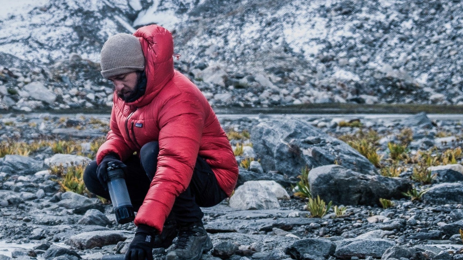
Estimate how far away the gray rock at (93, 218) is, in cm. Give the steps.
Edges: (77, 221), (111, 223)
Real size ≈ 34.0 cm
Apparent size = √((111 − 77)² + (223 − 221)²) = 34 px
Focal length ≈ 600 px
Depth = focal length × real size / apparent size = 600 × 34.0 / 34 = 600.0 cm
